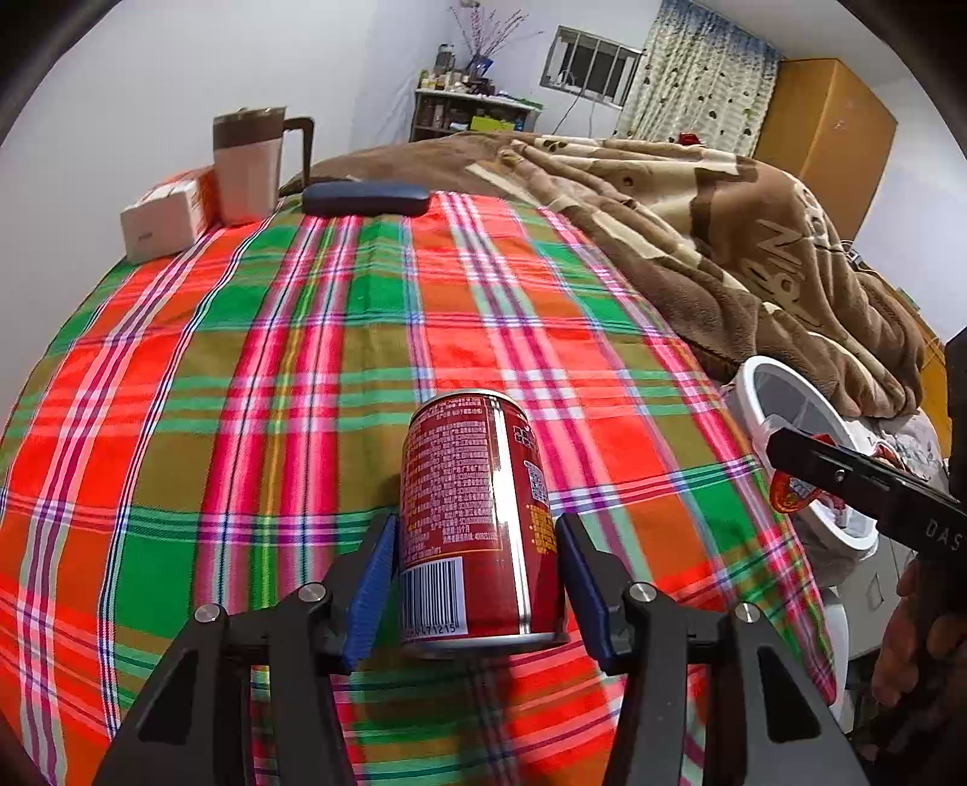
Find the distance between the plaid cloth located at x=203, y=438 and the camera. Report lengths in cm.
Estimated at 14.9 centimetres.

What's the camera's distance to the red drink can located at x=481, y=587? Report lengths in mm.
Its depth is about 86 millimetres.

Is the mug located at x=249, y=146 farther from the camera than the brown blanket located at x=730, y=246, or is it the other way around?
The brown blanket, by depth.

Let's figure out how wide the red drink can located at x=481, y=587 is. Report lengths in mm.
Somewhere near 45 millimetres.

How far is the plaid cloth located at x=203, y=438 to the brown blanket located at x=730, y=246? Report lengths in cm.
Around 107.1 centimetres, point to point.

